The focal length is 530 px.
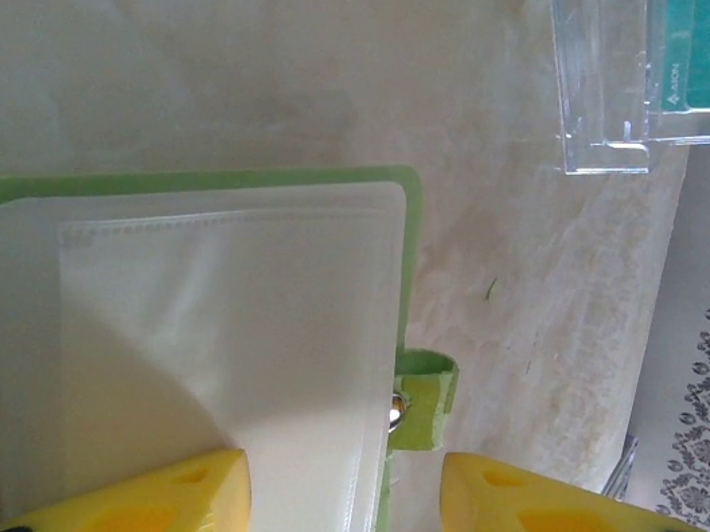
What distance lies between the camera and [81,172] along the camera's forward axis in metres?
0.074

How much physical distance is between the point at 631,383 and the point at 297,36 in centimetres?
49.2

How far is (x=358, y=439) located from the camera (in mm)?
105

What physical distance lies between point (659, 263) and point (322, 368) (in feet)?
1.506

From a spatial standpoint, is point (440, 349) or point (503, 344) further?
point (503, 344)

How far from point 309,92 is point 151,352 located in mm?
59

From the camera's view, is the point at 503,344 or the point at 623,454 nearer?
the point at 503,344

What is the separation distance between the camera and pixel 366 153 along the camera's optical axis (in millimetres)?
123

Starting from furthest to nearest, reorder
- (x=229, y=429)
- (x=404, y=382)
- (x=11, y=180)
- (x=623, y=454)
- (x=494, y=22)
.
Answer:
(x=623, y=454) → (x=494, y=22) → (x=404, y=382) → (x=229, y=429) → (x=11, y=180)

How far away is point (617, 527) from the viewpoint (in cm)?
6.5

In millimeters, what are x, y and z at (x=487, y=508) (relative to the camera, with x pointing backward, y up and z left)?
(-69, -32, -18)

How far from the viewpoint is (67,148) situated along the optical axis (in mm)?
72

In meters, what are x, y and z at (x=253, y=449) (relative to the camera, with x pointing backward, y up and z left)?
(-0.091, -0.032, 0.018)

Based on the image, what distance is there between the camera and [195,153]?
88 mm

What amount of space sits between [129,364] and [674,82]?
0.766ft

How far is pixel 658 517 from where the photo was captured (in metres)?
0.067

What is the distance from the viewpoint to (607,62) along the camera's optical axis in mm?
214

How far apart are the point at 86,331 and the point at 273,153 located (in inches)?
1.90

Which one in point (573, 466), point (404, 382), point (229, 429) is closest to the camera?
point (229, 429)

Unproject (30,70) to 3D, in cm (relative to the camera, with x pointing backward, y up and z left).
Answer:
(-6.7, 2.5, 4.1)

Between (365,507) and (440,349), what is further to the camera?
(440,349)

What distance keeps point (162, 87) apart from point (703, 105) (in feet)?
0.739

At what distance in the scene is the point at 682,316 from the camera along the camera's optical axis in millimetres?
552
